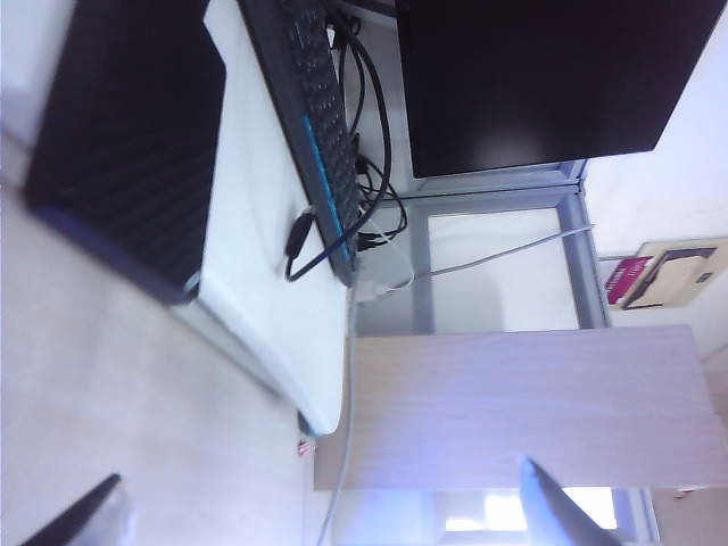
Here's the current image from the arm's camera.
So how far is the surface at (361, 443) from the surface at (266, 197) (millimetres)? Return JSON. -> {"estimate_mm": 416}
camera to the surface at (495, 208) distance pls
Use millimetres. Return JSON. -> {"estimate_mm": 907}
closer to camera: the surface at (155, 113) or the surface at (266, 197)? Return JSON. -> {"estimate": "surface at (155, 113)"}
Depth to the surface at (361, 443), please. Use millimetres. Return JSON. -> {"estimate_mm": 649}
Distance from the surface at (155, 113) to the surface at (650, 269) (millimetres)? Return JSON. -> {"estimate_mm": 1346}
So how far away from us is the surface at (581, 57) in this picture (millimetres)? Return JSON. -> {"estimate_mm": 551}
